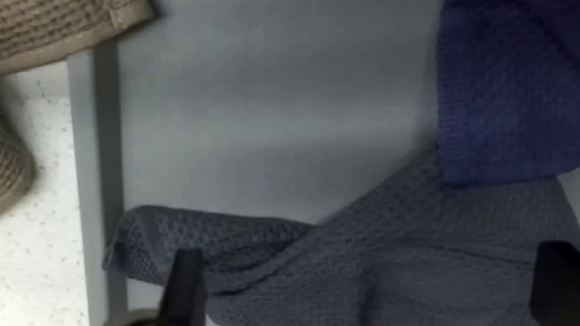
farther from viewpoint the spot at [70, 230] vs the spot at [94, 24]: the spot at [70, 230]
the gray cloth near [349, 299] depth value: 0.303m
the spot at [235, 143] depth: 0.311m
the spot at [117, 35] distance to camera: 0.279m
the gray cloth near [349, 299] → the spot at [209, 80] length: 0.127m
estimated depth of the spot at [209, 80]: 0.295m
